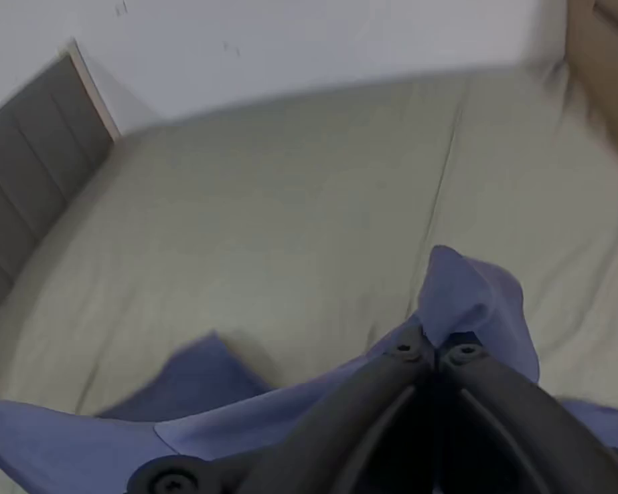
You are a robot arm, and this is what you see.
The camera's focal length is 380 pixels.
1. how far away is the spot at pixel 296,31 from the camera in this shot
Use a full sentence.
Looking through the camera, the spot at pixel 296,31 is about 91.1 centimeters away.
2. Guess how far the spot at pixel 381,191 is from the lens. Use a full sentence.
Measured from the camera, the spot at pixel 381,191 is 64.8 centimeters away.
3. How far into the scene is the spot at pixel 146,115, counting from the camera? Use a full sentence.
Relative to the camera, the spot at pixel 146,115 sits at a depth of 123.9 centimeters.
4. Find the distance between the spot at pixel 149,193 and the camera. Use a full sentence.
The spot at pixel 149,193 appears at a camera distance of 92.4 centimeters.
5. What's the depth to the spot at pixel 270,50? Use a full sentence.
In camera coordinates, the spot at pixel 270,50 has a depth of 97.1 centimeters.
6. How far is the spot at pixel 149,193 from the spot at pixel 256,13? Use a full sentence.
The actual distance between the spot at pixel 149,193 and the spot at pixel 256,13 is close to 54.0 centimeters.
7. I'm trying to tell which is farther from the camera, the spot at pixel 256,13 or the spot at pixel 518,418. Use a full sentence.
Measured from the camera, the farther of the spot at pixel 256,13 and the spot at pixel 518,418 is the spot at pixel 256,13.
